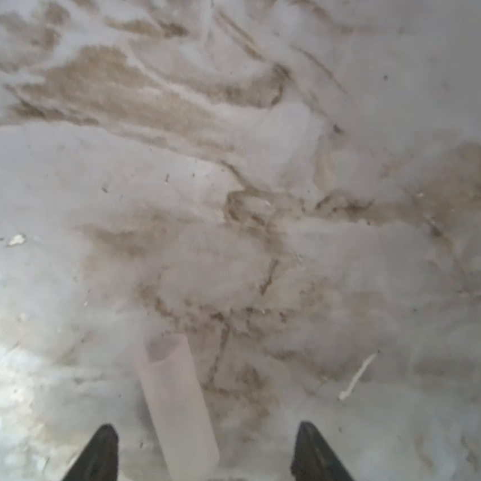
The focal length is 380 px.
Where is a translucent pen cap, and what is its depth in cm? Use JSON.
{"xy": [177, 411], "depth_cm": 11.2}
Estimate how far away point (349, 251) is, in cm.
11.8
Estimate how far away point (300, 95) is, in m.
0.109
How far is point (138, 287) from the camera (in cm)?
10.6
